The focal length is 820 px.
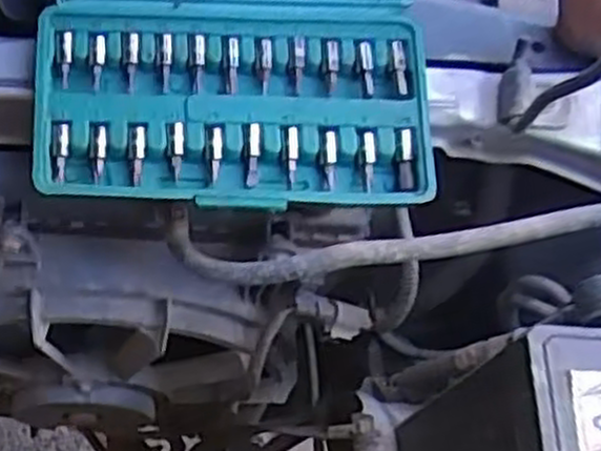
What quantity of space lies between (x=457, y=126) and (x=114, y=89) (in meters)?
0.22

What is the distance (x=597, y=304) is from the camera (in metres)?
0.47

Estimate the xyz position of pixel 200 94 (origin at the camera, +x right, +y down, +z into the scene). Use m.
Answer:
(-0.063, -0.077, 0.505)

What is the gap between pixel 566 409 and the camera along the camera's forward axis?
1.456 ft

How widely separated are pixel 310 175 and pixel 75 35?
0.16 meters

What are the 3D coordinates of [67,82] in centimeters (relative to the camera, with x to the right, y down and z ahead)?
(-14.0, -8.5, 48.6)

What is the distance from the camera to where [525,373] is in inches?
17.87

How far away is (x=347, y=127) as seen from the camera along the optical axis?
51.6 centimetres

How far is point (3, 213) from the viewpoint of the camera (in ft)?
1.61

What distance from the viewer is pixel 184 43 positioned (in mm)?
512

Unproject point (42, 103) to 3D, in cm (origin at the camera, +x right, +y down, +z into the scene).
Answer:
(-15.2, -7.2, 47.4)

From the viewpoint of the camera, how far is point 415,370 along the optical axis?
0.66 meters

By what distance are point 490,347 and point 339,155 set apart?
166 millimetres

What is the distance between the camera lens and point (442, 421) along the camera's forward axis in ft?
1.86

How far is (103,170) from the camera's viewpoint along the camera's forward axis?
0.47 m
